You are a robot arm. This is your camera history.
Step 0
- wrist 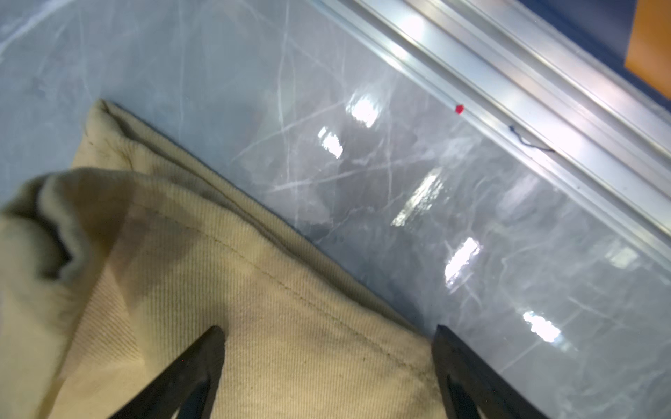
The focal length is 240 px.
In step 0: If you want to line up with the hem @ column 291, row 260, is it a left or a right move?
Left.

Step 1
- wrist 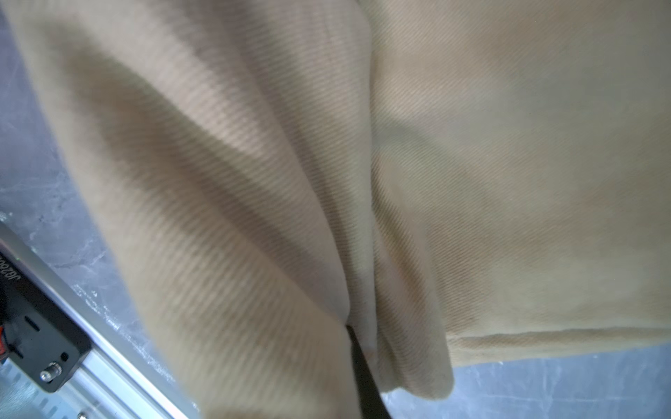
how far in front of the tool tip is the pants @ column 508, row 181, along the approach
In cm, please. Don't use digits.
Three centimetres.

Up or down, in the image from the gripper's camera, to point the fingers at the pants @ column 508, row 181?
Up.

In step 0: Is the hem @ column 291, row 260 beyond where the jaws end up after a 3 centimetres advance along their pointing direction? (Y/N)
N.

